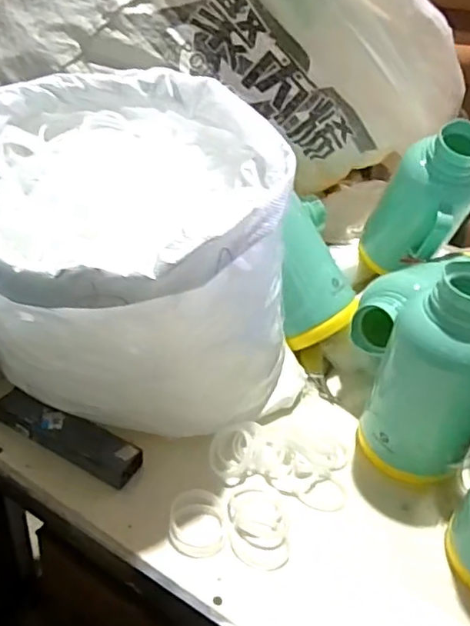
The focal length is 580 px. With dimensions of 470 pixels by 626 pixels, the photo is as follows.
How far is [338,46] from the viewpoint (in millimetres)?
917

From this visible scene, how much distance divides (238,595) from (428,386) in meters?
0.30

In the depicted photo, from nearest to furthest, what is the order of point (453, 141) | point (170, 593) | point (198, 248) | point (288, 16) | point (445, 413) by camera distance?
point (198, 248) < point (170, 593) < point (445, 413) < point (453, 141) < point (288, 16)

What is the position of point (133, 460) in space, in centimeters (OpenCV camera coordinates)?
(-11.6, 16.8, 64.5)

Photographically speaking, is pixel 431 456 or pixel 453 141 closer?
pixel 431 456

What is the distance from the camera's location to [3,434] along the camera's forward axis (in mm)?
673

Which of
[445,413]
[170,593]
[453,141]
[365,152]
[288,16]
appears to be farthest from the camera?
[365,152]

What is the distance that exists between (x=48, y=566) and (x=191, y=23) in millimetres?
852

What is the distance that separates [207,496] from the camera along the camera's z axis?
2.103 ft

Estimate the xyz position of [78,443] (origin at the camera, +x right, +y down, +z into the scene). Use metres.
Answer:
(-0.181, 0.152, 0.656)

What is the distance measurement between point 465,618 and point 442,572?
0.156ft

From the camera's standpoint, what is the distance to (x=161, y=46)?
0.86 m

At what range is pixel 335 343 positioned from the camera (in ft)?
2.80

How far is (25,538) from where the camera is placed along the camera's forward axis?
0.88 m

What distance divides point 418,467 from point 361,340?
16.9cm

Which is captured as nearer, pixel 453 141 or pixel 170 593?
pixel 170 593

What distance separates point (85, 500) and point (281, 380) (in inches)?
11.71

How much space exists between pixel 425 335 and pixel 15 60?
75.5 centimetres

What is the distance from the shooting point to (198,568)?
0.58m

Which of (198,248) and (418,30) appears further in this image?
(418,30)

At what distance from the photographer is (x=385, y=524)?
65.7 cm

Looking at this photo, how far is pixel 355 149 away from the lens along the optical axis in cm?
100.1

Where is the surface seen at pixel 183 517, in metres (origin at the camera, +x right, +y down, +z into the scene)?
(-0.056, 0.223, 0.616)
